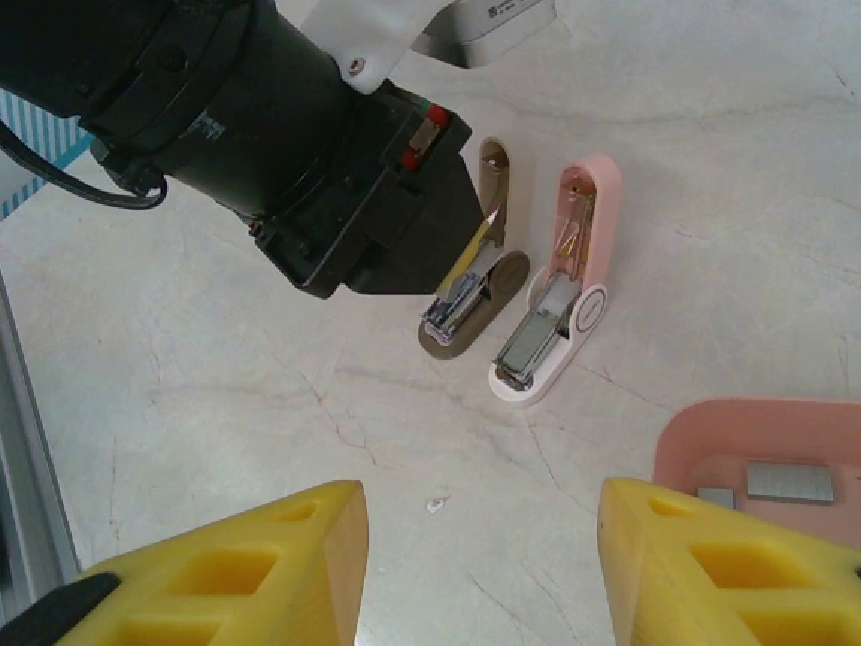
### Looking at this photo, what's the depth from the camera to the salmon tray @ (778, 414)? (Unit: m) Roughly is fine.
0.19 m

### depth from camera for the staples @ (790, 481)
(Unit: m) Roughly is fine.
0.20 m

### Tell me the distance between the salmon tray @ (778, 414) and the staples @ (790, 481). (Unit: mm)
34 mm

